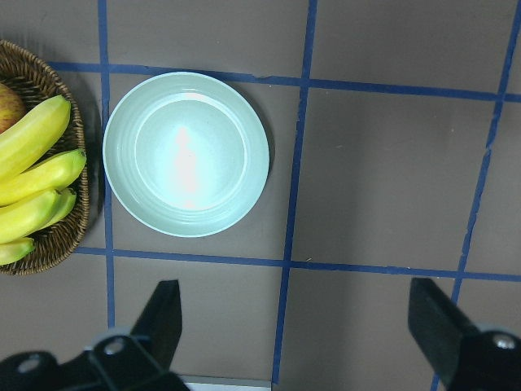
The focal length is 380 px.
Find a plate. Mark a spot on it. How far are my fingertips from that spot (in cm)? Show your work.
Where the fingertips would meet: at (294, 286), depth ~ 15.9 cm
Plate: at (187, 154), depth ~ 47.0 cm
Forward = object depth - fingertip depth = 47.0 - 15.9 = 31.1 cm
Right of the fingertips ~ -10.9 cm
Down from the fingertips ~ -8.8 cm
Distance = sqrt(forward**2 + right**2 + down**2) = sqrt(31.1**2 + (-10.9)**2 + (-8.8)**2) = 34.1 cm
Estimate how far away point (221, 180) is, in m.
0.48
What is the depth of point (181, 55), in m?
0.45
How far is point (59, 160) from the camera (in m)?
0.41
